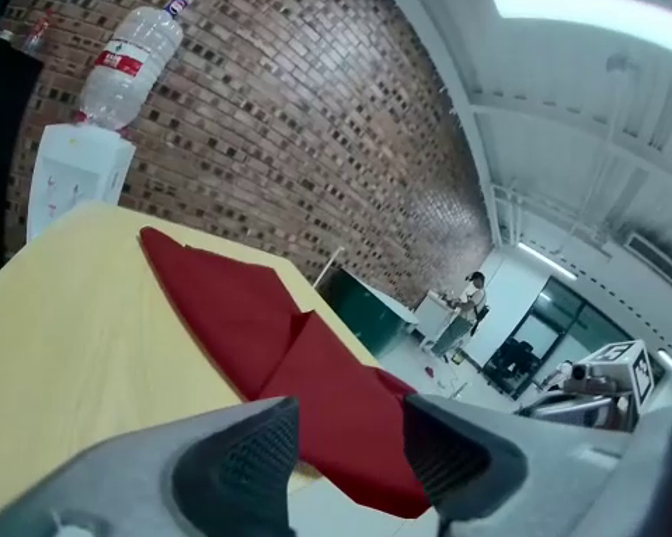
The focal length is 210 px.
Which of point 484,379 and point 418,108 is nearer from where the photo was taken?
point 418,108

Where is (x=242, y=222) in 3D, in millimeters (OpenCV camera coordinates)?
(-558, -282, 1229)

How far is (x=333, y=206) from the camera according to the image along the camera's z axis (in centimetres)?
152.2

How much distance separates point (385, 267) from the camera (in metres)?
2.229

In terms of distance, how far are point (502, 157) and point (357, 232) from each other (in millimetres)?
2437

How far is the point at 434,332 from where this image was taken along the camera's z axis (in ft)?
9.695

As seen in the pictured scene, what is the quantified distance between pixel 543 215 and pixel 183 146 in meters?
3.959

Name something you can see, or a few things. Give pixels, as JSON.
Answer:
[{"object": "tablecloth", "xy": [327, 404]}]

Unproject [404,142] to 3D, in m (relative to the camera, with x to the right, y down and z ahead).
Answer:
(0.525, -1.025, 1.551)

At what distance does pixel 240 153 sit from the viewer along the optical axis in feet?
3.416

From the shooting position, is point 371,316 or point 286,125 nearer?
point 286,125

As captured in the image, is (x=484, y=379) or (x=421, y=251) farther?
(x=484, y=379)

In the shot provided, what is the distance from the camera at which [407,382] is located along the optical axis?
188.7cm

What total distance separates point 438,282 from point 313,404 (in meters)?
3.523

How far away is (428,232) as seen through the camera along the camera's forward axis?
2362mm

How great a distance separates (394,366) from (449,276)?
216.7 centimetres

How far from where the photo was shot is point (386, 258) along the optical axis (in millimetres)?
2169

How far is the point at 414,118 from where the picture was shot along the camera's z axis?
1.475 metres
